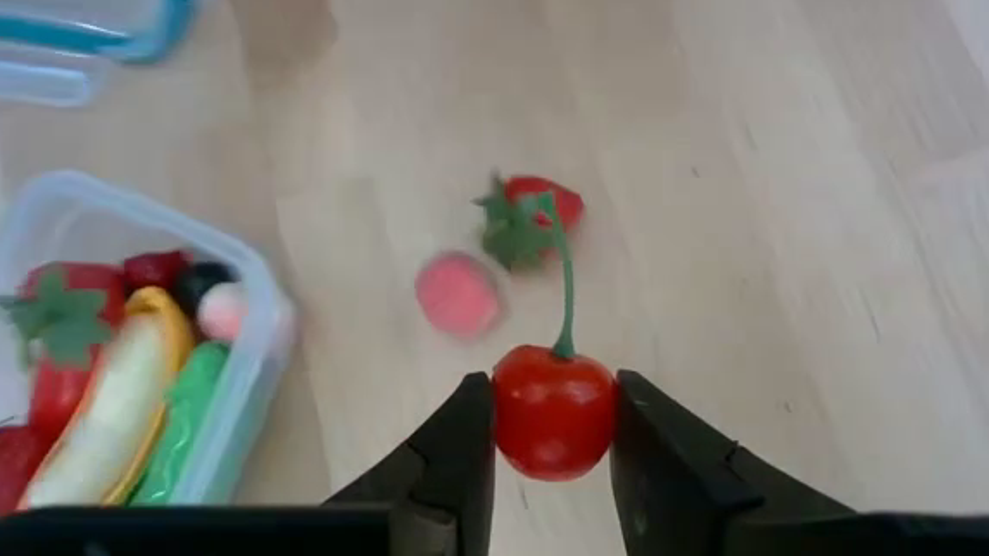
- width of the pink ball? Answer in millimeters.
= 28
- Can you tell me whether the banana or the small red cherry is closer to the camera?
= small red cherry
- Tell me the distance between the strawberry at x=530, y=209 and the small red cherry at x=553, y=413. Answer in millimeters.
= 118
